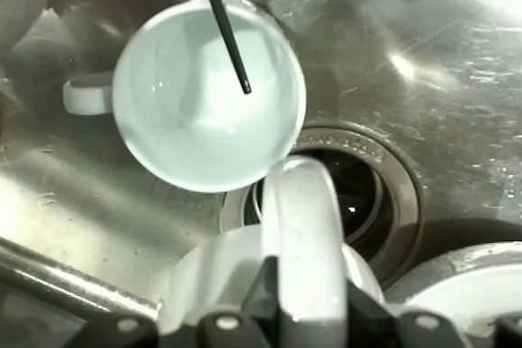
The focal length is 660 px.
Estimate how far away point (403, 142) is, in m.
0.362
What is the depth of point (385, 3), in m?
0.330
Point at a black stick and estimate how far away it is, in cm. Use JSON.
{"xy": [220, 7], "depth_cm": 27.3}
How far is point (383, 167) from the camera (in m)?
0.371
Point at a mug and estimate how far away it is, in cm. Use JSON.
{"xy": [207, 135], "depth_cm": 35.2}
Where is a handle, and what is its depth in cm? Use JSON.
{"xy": [88, 101], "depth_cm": 31.5}
